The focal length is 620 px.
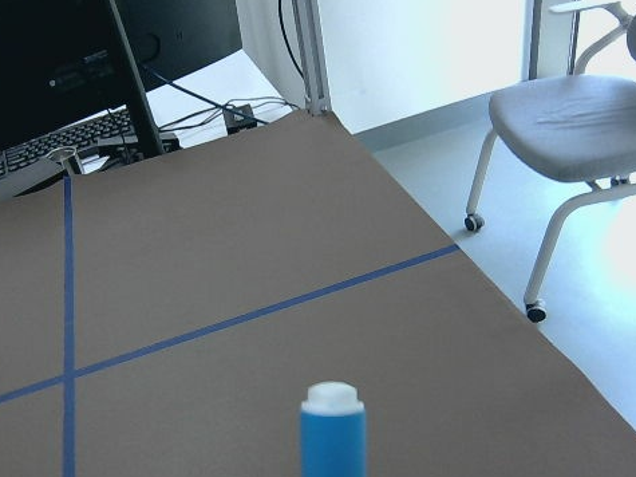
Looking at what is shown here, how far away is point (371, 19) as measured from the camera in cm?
226.8

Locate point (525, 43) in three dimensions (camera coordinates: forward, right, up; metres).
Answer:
(2.576, 0.840, 0.791)

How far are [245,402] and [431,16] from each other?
2.130 meters

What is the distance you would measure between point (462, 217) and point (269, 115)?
3.950ft

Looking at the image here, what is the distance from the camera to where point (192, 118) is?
45.33 inches

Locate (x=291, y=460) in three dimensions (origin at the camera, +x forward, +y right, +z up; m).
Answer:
(0.468, -0.021, -0.169)

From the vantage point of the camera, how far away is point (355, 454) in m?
0.141

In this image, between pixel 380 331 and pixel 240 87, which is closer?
pixel 380 331

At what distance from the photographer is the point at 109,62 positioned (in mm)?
969

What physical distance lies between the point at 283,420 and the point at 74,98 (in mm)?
691

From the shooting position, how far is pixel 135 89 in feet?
3.050

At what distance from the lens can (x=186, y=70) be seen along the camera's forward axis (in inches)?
42.04

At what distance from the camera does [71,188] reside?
871 mm

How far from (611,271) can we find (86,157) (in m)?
1.526

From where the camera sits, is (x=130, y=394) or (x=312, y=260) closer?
(x=130, y=394)

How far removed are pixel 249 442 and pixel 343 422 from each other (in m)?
0.370

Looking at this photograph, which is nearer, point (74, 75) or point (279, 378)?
point (279, 378)

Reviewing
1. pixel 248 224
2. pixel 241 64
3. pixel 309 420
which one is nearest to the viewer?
pixel 309 420

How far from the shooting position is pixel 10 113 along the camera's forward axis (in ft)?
2.988

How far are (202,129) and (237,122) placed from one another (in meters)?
0.070

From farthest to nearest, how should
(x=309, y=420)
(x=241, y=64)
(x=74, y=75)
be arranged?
(x=241, y=64) > (x=74, y=75) > (x=309, y=420)

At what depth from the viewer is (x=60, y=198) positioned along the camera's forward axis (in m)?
0.849

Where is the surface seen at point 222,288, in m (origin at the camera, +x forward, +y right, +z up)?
(0.643, -0.100, -0.053)
